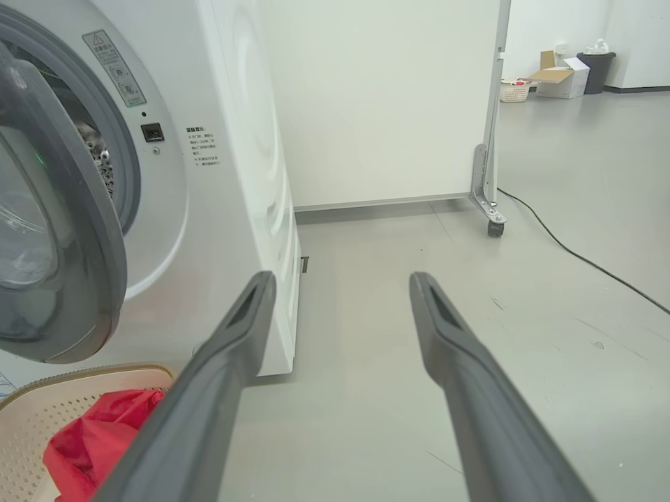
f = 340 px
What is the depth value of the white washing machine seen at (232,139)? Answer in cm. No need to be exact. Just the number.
41
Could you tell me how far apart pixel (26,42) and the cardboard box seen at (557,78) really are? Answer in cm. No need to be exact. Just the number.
323
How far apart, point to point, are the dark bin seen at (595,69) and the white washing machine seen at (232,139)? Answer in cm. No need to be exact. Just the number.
326
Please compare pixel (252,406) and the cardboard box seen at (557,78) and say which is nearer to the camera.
pixel (252,406)
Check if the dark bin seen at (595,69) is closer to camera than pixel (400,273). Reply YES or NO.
NO
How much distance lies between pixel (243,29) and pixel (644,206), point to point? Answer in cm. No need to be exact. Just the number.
125
